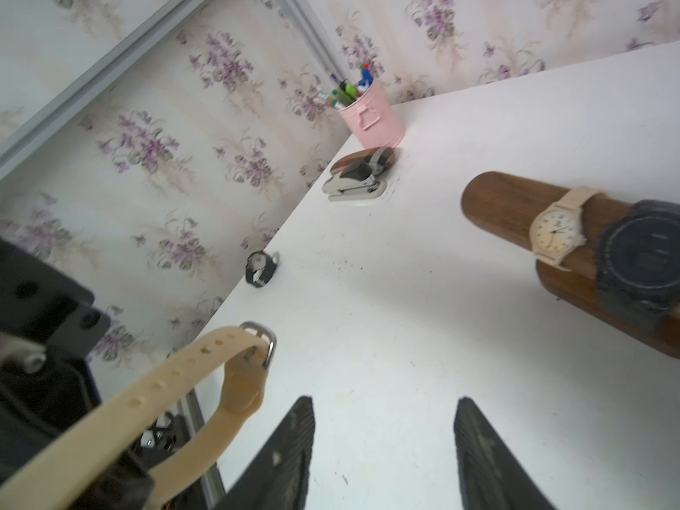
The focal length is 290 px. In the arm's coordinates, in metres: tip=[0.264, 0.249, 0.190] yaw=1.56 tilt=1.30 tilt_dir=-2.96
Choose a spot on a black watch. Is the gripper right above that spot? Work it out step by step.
Black watch: at (661, 258)
Where the gripper would land: (523, 492)
Offset right in the picture ≈ 0.119 m
Offset up in the picture ≈ 0.076 m
Picture right, in the arm's axes = (cos(yaw), sin(yaw)) = (cos(1.56), sin(1.56)) = (0.011, 1.000)
Picture up, in the arm's axes = (-sin(yaw), cos(yaw)) = (-1.000, 0.011)
Move = offset right × picture right + offset up × picture up = 0.119 × (0.011, 1.000) + 0.076 × (-1.000, 0.011) = (-0.075, 0.120) m
Target = tip + move = (0.264, 0.249) + (-0.075, 0.120) = (0.189, 0.369) m
Distance to move = √((-0.075)² + 0.120²) = 0.142 m
Lined up (within 0.02 m)? 0.142 ≥ 0.02, so no
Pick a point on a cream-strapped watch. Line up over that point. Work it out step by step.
Cream-strapped watch: at (557, 234)
Where the gripper would land: (523, 492)
Offset right in the picture ≈ 0.082 m
Offset up in the picture ≈ 0.118 m
Picture right, in the arm's axes = (cos(yaw), sin(yaw)) = (cos(1.56), sin(1.56)) = (0.011, 1.000)
Picture up, in the arm's axes = (-sin(yaw), cos(yaw)) = (-1.000, 0.011)
Move = offset right × picture right + offset up × picture up = 0.082 × (0.011, 1.000) + 0.118 × (-1.000, 0.011) = (-0.117, 0.083) m
Target = tip + move = (0.264, 0.249) + (-0.117, 0.083) = (0.147, 0.332) m
Distance to move = √((-0.117)² + 0.083²) = 0.143 m
Lined up before the move (within 0.02 m)? 0.143 ≥ 0.02, so no
